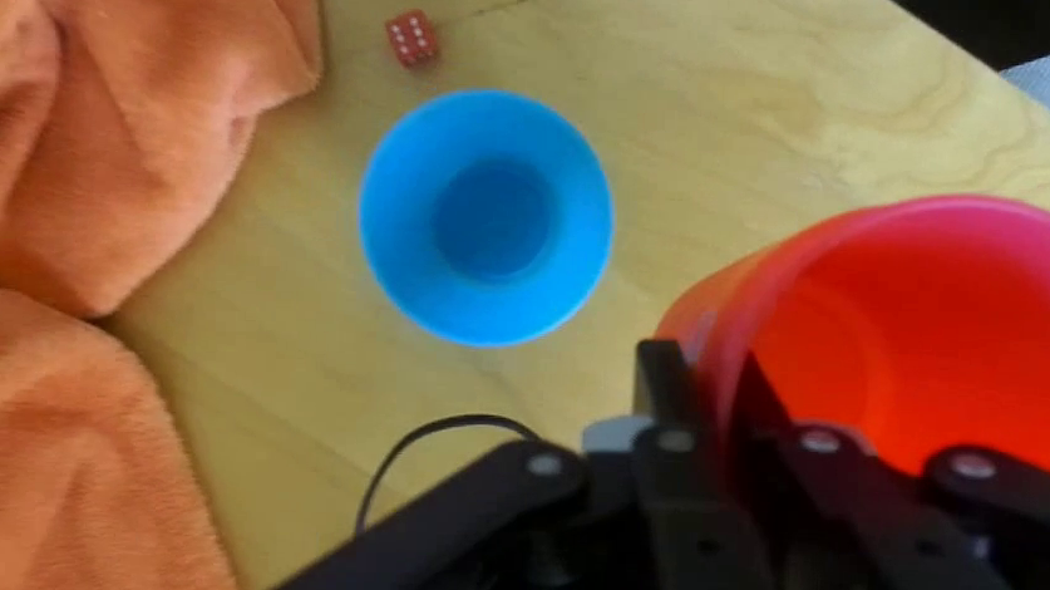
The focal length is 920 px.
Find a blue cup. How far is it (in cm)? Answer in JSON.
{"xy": [486, 196], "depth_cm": 35.6}
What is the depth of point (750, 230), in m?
0.360
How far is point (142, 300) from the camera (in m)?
0.363
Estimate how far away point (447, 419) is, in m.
0.361
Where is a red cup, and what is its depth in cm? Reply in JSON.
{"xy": [943, 321], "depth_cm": 20.2}
